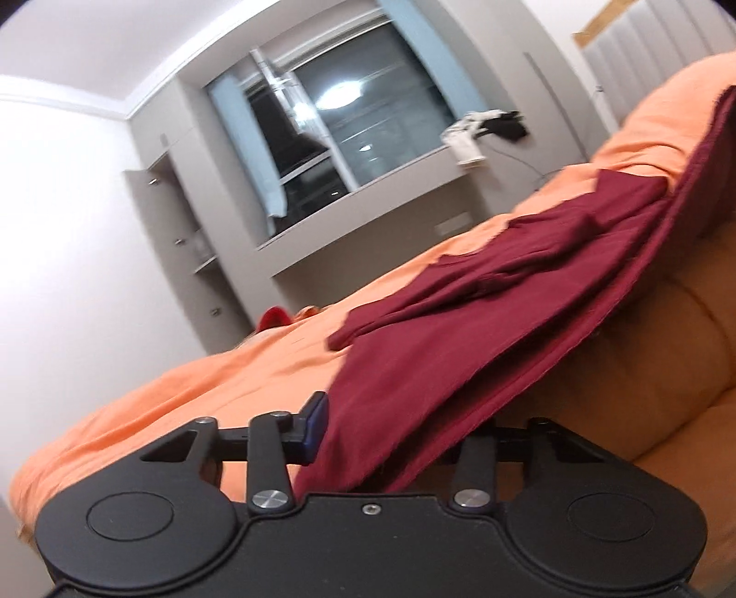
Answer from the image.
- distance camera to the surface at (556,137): 1.67 metres
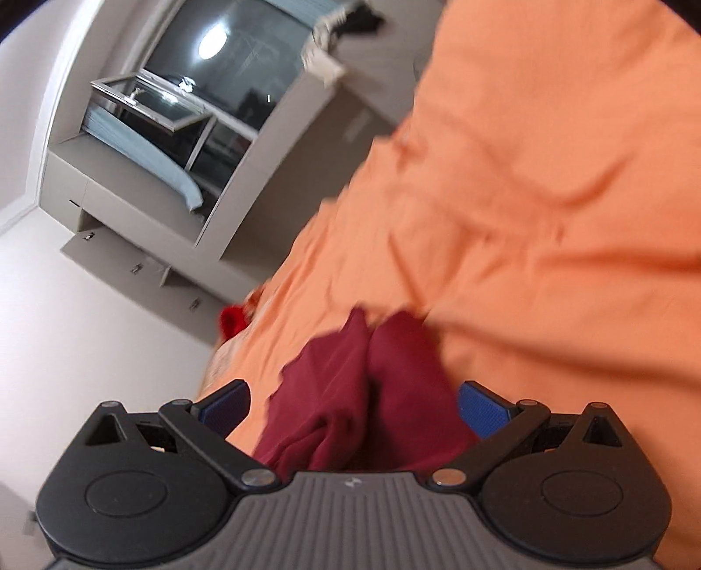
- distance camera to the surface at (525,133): 0.22 metres
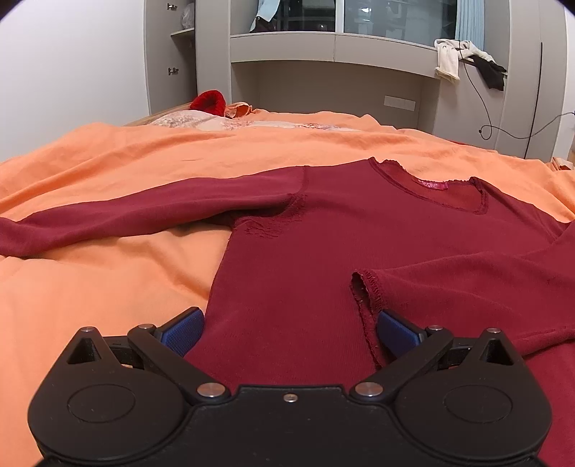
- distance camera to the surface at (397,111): 1.89 metres
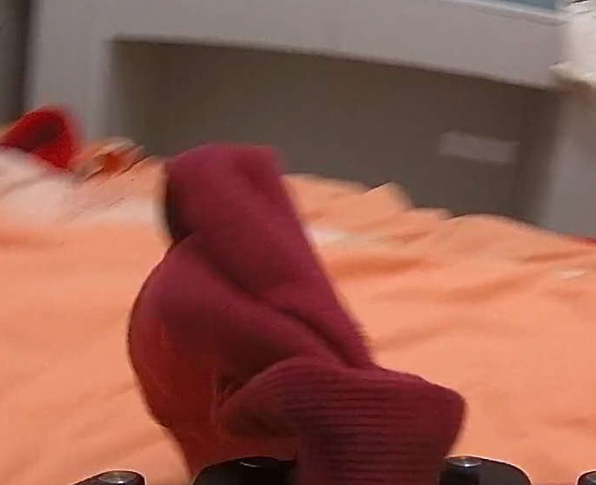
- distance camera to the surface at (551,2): 2.40 metres
